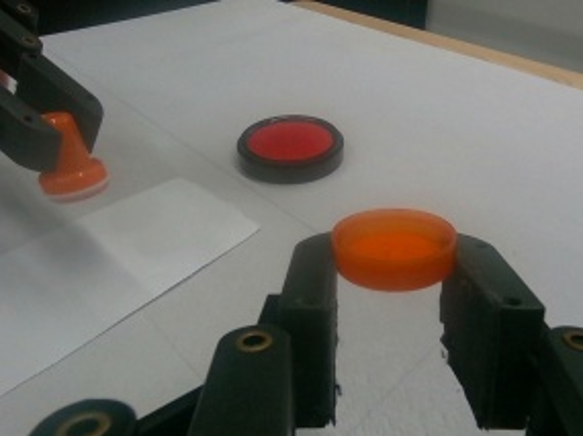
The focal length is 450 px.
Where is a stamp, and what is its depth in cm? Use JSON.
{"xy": [72, 170], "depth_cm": 18.2}
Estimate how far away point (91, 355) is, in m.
0.18
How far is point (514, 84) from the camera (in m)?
0.39
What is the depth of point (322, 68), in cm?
41.6
